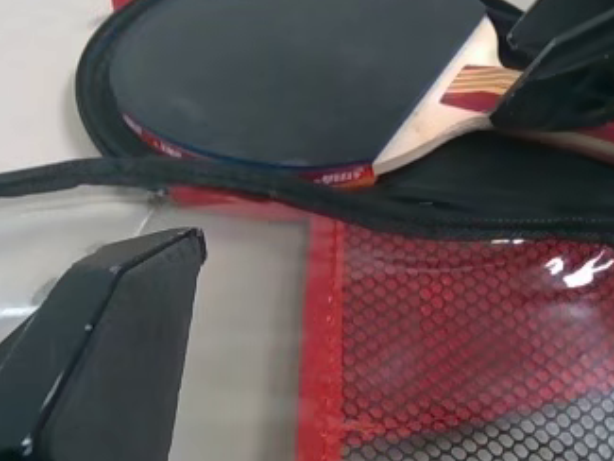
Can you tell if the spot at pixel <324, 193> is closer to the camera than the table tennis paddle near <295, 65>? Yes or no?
Yes

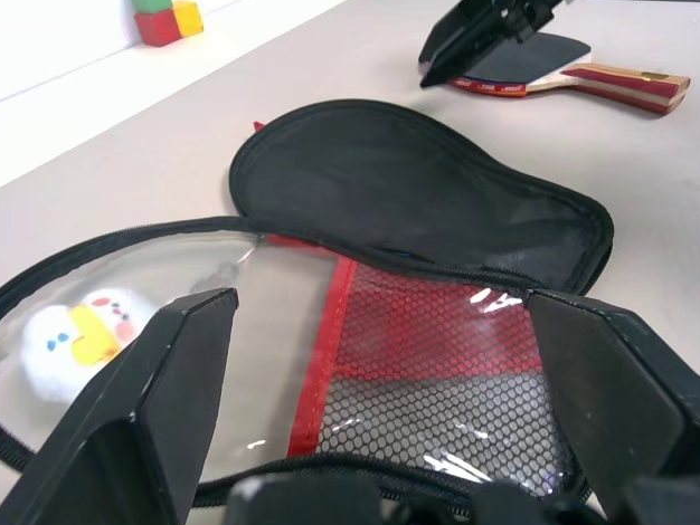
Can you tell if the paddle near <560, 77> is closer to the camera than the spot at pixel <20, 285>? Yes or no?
No

